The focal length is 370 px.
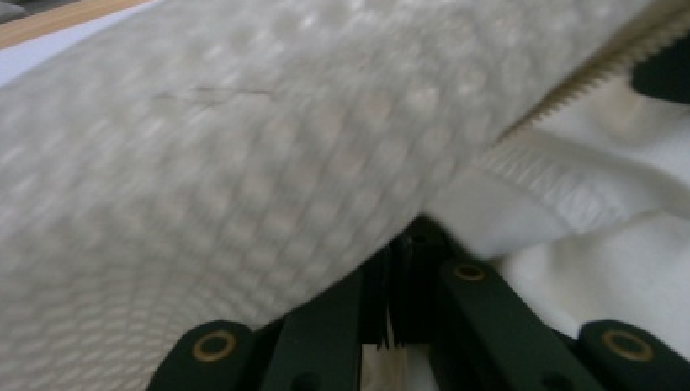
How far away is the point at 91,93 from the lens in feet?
0.241

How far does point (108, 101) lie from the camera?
73 millimetres

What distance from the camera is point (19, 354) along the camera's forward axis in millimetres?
79

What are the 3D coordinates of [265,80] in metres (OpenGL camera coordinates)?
(-0.015, 0.022, -0.068)

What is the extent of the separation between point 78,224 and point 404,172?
0.212 feet

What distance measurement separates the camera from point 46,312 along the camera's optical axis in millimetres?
77

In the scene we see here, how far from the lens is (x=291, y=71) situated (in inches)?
2.67

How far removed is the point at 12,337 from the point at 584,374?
10.8 cm

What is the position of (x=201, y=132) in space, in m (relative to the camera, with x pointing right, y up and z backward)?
(-0.027, 0.012, -0.069)

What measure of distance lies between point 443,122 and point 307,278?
0.040m

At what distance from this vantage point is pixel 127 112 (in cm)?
7.2

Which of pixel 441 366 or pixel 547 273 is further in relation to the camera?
pixel 547 273

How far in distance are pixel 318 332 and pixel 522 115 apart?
54 mm

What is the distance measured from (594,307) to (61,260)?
15.6 centimetres

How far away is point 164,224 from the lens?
0.232ft

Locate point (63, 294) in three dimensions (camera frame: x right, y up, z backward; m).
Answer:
(-0.060, -0.021, -0.076)

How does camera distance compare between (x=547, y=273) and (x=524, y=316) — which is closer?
(x=524, y=316)

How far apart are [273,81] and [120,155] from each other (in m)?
0.034

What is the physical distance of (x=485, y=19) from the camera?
64 millimetres

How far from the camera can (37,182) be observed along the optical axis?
0.072 meters
